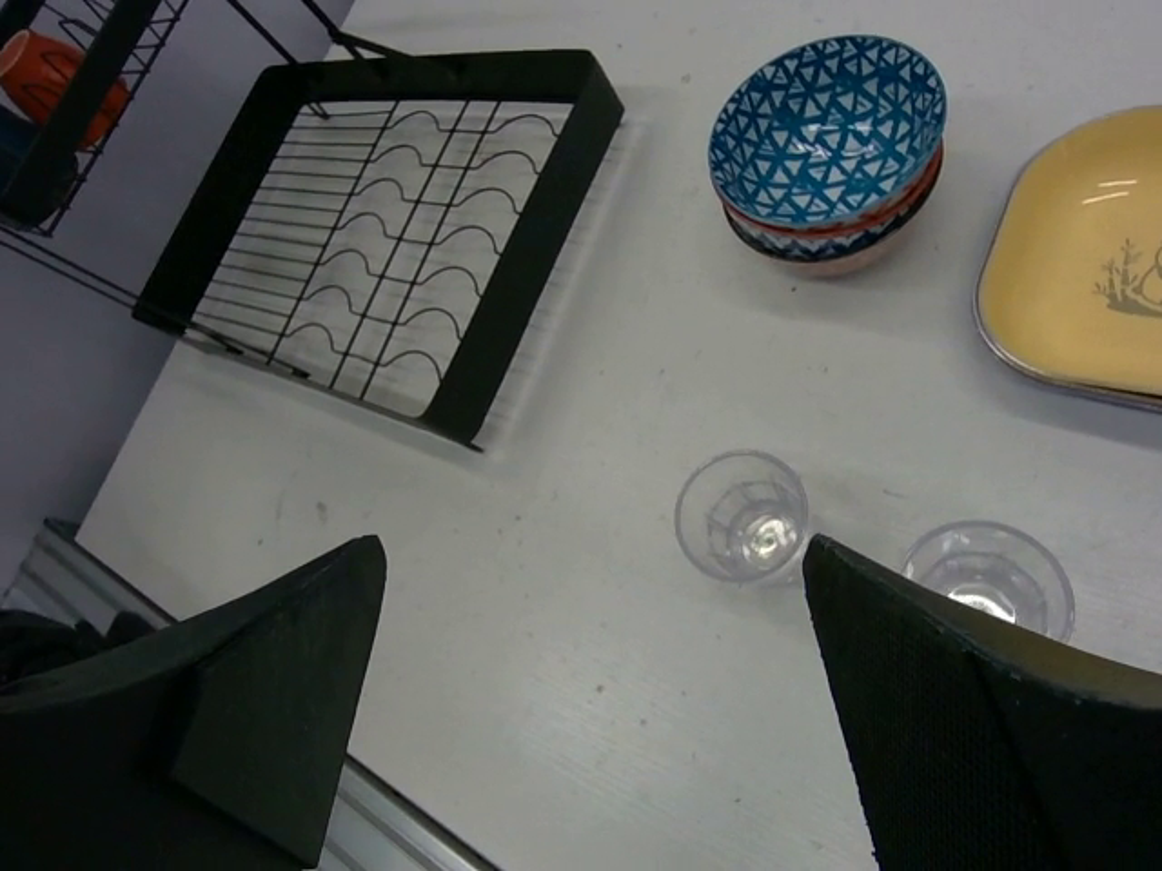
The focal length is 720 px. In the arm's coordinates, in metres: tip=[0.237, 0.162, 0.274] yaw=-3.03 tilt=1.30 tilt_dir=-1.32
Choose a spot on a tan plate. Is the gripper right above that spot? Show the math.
Tan plate: pixel (1072, 280)
Spot straight below the gripper: (820, 653)
Offset right in the picture ~ 0.147 m
Offset up in the picture ~ 0.170 m
Picture right, in the arm's axes = (cos(yaw), sin(yaw)) = (cos(-3.03), sin(-3.03)) = (-0.994, -0.111)
Picture up, in the arm's axes = (-sin(yaw), cos(yaw)) = (0.111, -0.994)
Move = offset right * picture right + offset up * picture up = 0.147 * (-0.994, -0.111) + 0.170 * (0.111, -0.994) = (-0.127, -0.185) m
Goal = tip + move = (0.237, 0.162) + (-0.127, -0.185) = (0.110, -0.023) m
Distance to move = sqrt((-0.127)**2 + (-0.185)**2) = 0.224 m
Lined up (within 0.02 m)? 0.224 >= 0.02, so no
